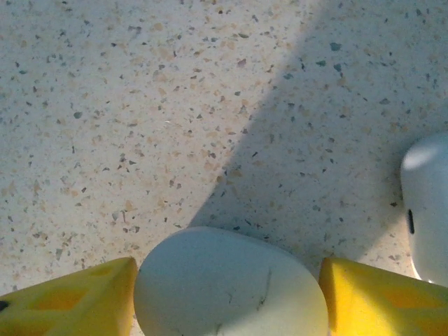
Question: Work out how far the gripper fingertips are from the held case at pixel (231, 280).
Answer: 16 mm.

